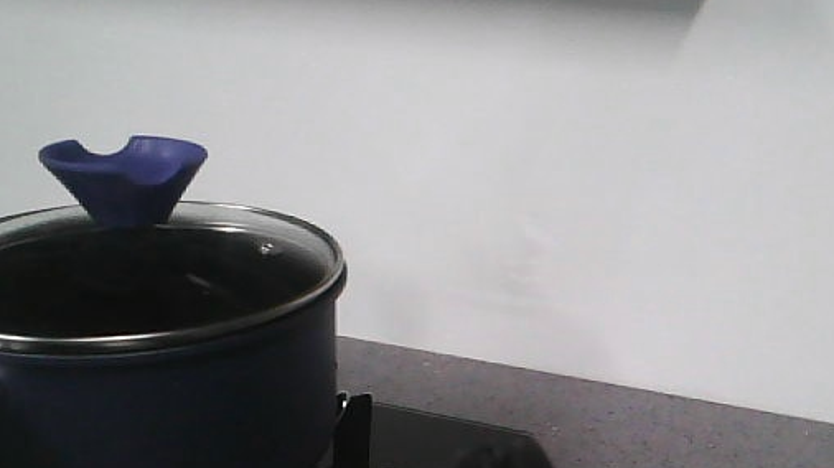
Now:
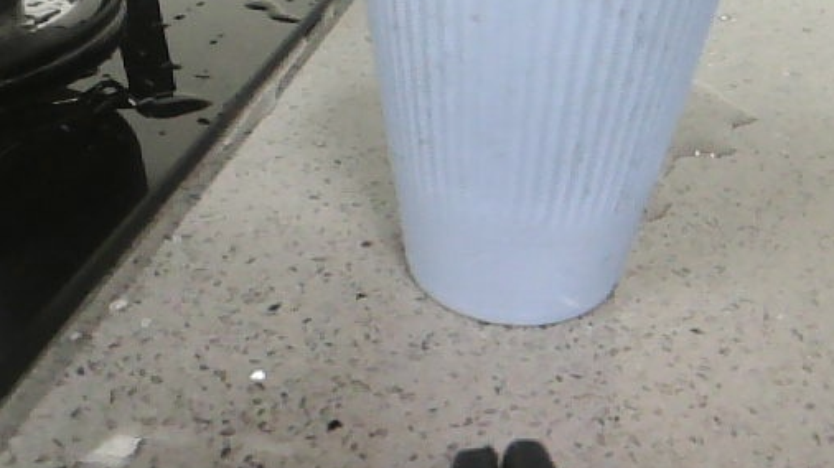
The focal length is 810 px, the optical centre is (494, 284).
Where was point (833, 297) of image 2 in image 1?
out of view
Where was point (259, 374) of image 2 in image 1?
out of view
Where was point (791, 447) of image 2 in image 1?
out of view
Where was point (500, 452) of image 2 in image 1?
out of view
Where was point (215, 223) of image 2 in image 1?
out of view
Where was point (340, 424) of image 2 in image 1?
out of view
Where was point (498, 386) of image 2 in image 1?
out of view
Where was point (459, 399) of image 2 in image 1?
out of view
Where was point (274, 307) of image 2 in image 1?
out of view
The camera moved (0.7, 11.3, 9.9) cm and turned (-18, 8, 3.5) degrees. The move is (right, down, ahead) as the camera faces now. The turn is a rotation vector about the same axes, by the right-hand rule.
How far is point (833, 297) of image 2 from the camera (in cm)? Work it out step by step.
In image 1: out of view, so can't triangulate
Depth ≈ 22.1 cm
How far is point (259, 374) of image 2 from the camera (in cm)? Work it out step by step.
In image 1: out of view, so can't triangulate
Depth ≈ 18.1 cm
